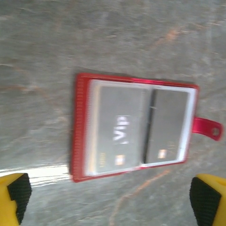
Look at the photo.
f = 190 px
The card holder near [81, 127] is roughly 0.10 m across.
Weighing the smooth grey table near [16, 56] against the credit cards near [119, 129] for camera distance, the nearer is the smooth grey table.
